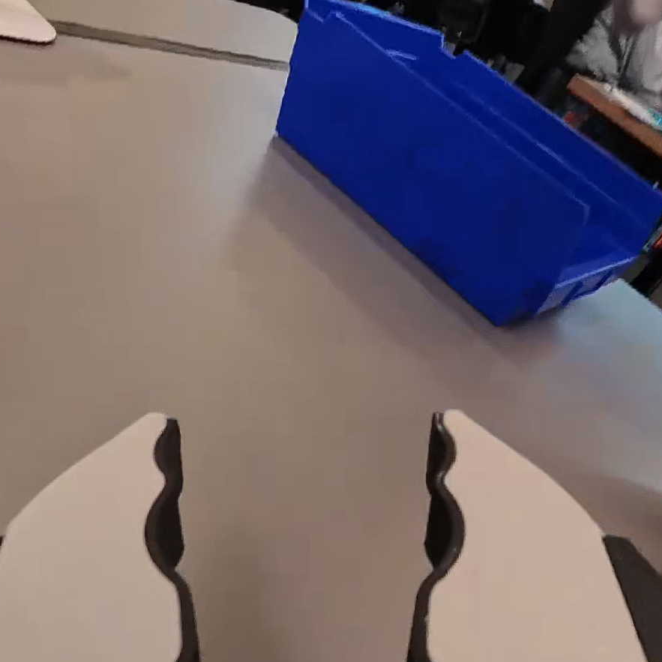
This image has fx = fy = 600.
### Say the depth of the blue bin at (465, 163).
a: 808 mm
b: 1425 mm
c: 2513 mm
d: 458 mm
d: 458 mm

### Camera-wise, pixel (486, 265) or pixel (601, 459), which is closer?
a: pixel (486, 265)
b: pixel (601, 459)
b: pixel (601, 459)

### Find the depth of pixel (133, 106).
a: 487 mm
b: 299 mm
a: 487 mm

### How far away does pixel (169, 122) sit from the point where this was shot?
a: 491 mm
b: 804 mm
a: 491 mm

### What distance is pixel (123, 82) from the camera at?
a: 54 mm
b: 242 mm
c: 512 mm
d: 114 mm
c: 512 mm

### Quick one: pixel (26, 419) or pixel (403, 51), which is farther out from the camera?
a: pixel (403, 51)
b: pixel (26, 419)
a: pixel (403, 51)

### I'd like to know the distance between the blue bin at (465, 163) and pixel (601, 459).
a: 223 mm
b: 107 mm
a: 223 mm

